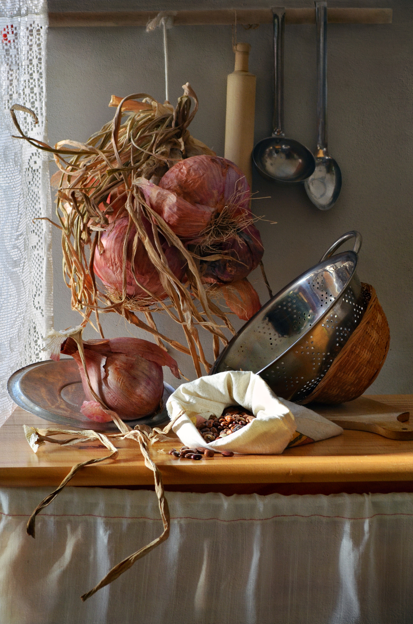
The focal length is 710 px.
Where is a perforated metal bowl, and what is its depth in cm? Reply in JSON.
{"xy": [302, 326], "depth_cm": 107.7}
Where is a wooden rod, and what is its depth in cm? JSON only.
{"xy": [216, 18], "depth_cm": 110.9}
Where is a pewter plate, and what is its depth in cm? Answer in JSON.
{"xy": [65, 396], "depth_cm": 101.6}
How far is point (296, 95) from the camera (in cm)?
115.1
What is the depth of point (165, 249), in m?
0.978
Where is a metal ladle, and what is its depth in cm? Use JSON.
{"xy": [276, 146], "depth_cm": 110.6}
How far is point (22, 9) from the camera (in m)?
1.037
